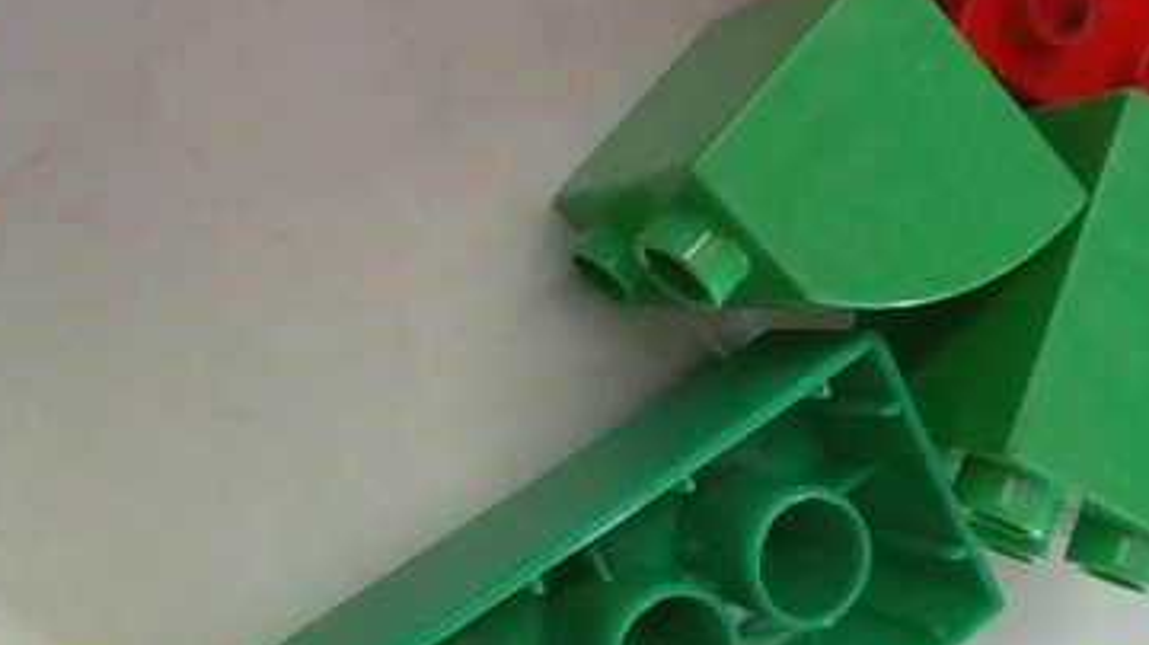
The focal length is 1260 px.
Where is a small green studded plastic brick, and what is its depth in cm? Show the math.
Pixel: (828, 154)
Edges: (663, 298), (978, 58)
Size in the image = √((978 - 663)² + (298 - 58)²) = 396 px
Physical size ≈ 3.6 cm
Distance = focal length · physical size / size in the image = 1260 · 3.6 / 396 = 11.5 cm
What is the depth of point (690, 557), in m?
0.12
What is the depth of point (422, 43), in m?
0.13
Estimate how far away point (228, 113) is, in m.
0.12
